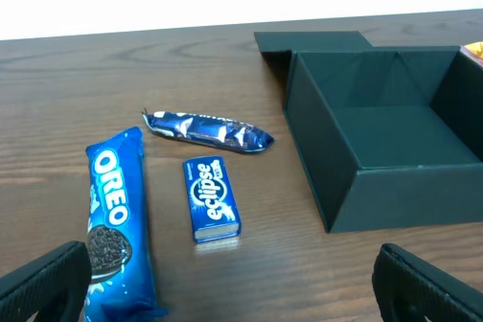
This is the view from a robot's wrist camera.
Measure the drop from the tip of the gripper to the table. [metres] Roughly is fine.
Approximately 0.14 m.
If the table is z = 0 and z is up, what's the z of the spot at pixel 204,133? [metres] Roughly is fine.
Approximately 0.02 m.
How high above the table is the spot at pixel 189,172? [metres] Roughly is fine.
Approximately 0.02 m.
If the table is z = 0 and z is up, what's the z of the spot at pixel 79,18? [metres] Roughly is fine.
Approximately 0.02 m.
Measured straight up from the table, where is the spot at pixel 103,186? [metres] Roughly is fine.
Approximately 0.04 m.
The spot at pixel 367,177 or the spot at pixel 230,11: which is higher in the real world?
The spot at pixel 367,177.
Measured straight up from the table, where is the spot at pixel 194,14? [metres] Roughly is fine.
Approximately 0.02 m.
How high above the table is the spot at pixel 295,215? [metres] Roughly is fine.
Approximately 0.00 m.
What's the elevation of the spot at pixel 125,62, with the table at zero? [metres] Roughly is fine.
Approximately 0.00 m.
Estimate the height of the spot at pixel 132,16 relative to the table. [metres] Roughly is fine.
Approximately 0.02 m.
